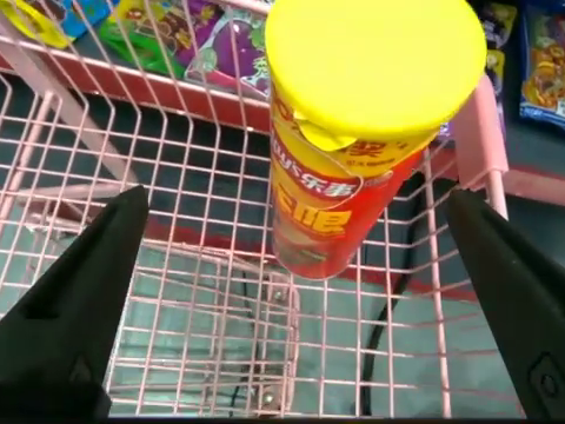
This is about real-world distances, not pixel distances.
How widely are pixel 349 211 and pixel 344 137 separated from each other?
0.190 feet

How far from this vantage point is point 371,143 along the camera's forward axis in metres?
0.116

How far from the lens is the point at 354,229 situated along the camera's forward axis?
0.193 meters

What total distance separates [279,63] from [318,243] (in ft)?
0.365

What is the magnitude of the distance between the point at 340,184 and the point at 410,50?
49 millimetres

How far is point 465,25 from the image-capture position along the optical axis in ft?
0.398

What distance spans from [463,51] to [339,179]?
5.5 centimetres

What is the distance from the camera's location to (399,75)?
0.114 m

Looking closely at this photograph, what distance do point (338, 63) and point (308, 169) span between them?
3.9 cm

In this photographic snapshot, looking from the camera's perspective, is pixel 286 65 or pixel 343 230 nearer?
pixel 286 65

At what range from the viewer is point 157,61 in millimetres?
437

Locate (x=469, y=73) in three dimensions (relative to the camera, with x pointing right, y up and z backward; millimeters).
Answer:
(55, 41, -116)

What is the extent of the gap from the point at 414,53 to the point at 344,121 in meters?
0.032

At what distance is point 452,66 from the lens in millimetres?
117

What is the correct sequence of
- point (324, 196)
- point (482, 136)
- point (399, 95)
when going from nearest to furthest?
point (399, 95), point (324, 196), point (482, 136)

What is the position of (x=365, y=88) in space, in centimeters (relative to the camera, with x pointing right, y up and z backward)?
(2.4, 3.5, -11.2)

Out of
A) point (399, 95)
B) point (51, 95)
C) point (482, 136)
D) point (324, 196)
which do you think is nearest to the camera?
point (399, 95)

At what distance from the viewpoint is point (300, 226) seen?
0.193 meters

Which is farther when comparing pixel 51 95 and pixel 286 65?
pixel 51 95

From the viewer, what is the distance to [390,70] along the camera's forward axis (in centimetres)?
11.5

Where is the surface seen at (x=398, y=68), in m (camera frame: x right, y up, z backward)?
(0.034, 0.042, -0.115)

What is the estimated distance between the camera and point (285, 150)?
0.143 m
